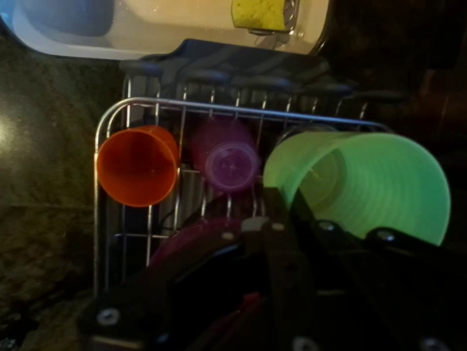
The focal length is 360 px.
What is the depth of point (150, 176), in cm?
39.1
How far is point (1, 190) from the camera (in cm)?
47.1
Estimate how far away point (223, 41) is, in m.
0.494
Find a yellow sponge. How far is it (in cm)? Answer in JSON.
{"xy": [265, 20], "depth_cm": 48.5}
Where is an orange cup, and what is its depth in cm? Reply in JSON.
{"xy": [137, 152], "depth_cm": 40.3}
